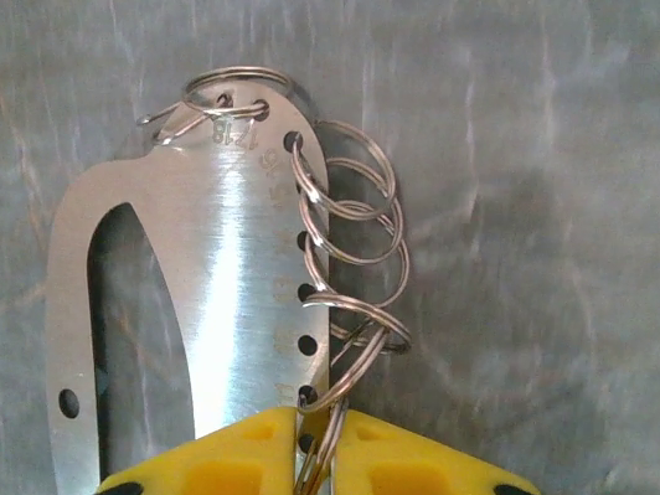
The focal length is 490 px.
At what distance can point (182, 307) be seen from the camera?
0.349 ft

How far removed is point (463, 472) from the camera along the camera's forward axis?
0.07m

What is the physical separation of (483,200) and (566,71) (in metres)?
0.03

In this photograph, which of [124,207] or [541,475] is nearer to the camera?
[541,475]

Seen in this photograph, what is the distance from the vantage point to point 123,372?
12.2cm

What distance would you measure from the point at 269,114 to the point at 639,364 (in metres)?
0.08

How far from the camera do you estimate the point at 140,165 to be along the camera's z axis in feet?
0.36

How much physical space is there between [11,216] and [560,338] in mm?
139

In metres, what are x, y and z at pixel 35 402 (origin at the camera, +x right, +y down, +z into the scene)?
(-0.082, 0.043, 0.131)

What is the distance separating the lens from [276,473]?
67mm

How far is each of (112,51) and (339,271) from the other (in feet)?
0.26

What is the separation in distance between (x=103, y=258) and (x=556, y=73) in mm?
111

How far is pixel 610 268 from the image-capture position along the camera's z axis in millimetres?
91

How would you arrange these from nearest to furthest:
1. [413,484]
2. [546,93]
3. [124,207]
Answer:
[413,484], [546,93], [124,207]

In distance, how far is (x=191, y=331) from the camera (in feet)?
0.35

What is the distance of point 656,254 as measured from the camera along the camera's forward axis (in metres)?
0.09

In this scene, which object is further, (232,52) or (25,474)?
(25,474)

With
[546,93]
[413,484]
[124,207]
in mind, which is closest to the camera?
[413,484]

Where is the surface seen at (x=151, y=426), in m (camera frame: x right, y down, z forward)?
(-0.045, 0.045, 0.120)

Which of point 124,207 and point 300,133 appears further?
point 124,207

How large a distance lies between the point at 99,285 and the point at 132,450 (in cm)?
4.3

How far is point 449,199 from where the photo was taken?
98mm

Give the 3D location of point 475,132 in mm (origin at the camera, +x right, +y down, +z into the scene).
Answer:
(29, -23, 96)
